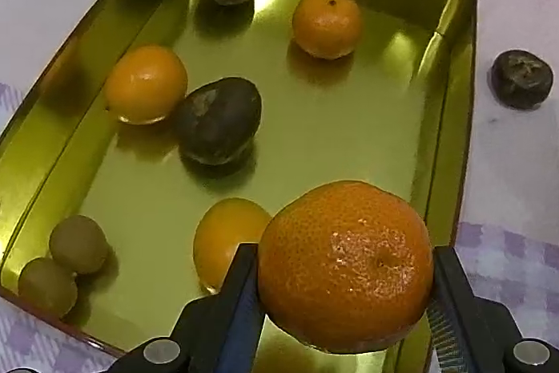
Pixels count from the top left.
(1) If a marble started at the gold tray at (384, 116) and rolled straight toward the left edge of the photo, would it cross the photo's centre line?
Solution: Yes.
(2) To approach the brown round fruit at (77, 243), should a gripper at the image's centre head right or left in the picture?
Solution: Left.
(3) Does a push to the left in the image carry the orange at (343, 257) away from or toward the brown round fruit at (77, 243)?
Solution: Toward.
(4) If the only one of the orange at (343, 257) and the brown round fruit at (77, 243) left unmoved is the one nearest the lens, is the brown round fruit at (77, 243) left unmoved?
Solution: No.
